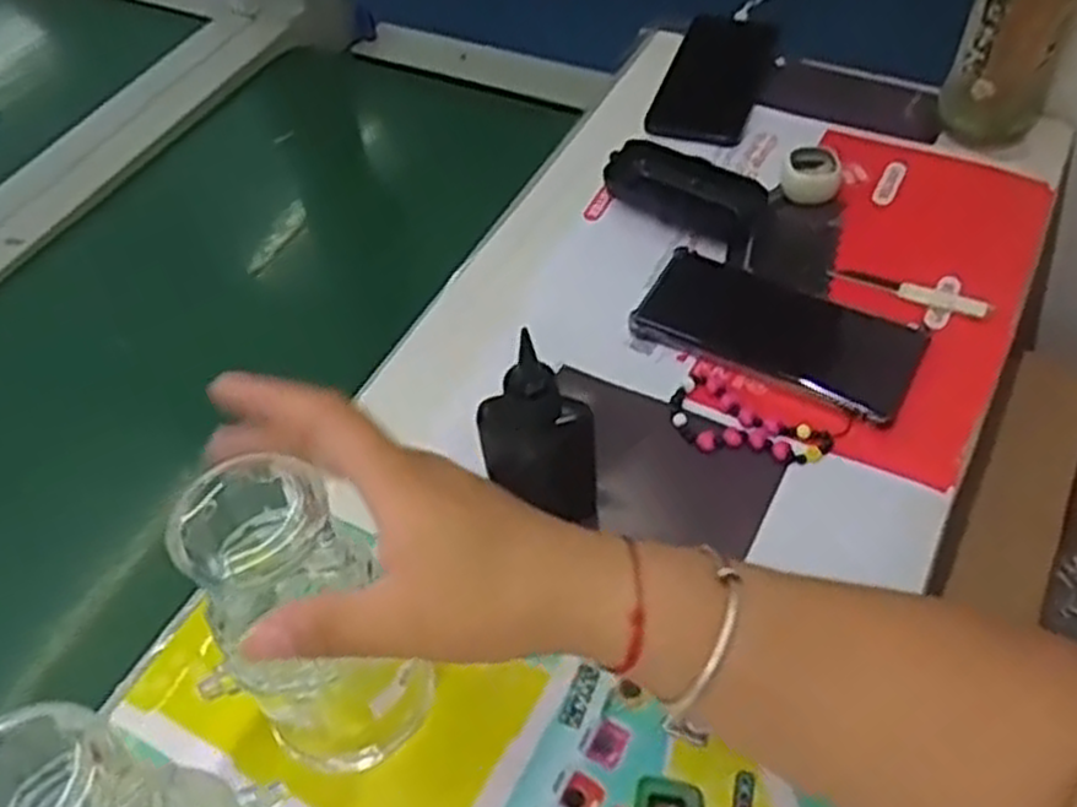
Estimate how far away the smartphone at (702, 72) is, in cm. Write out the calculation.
Opposite edges: (738, 21), (687, 140)
True span parallel to the image plane ≈ 10.1 cm
Span in pixels = √((738 - 687)² + (140 - 21)²) = 129 px
Focal length ≈ 940 px
Distance from the camera = focal length × true span / span in pixels = 940 × 10.1 / 129 = 73.6 cm
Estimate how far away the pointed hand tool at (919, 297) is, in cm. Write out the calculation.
Opposite edges: (829, 274), (991, 310)
True span parallel to the image plane ≈ 10.5 cm
Span in pixels = √((991 - 829)² + (310 - 274)²) = 166 px
Distance from the camera = focal length × true span / span in pixels = 940 × 10.5 / 166 = 59.5 cm
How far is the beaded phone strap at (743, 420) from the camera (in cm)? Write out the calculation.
Opposite edges: (683, 384), (818, 462)
True span parallel to the image plane ≈ 8.9 cm
Span in pixels = √((818 - 683)² + (462 - 384)²) = 156 px
Distance from the camera = focal length × true span / span in pixels = 940 × 8.9 / 156 = 53.6 cm
